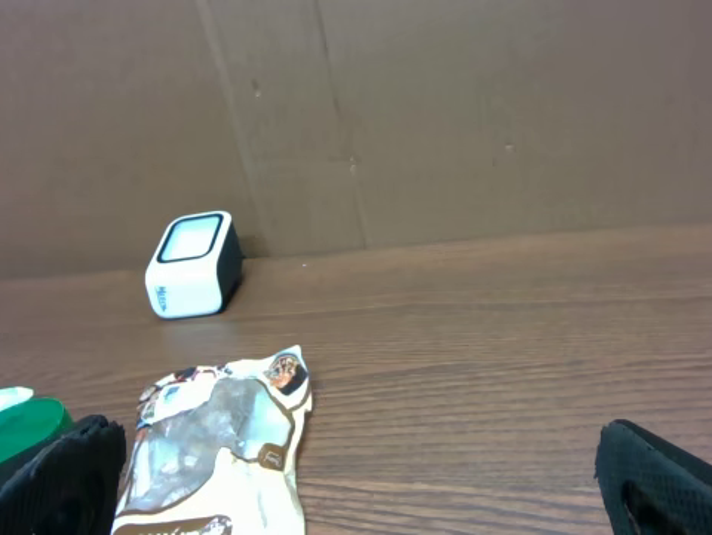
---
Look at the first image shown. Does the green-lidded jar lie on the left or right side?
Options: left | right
left
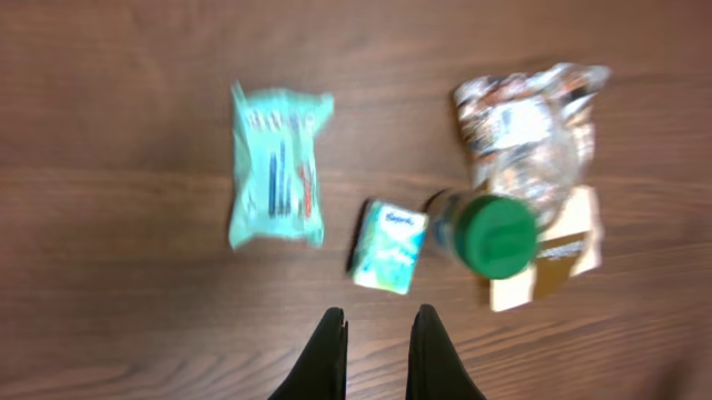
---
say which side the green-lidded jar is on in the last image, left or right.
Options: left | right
right
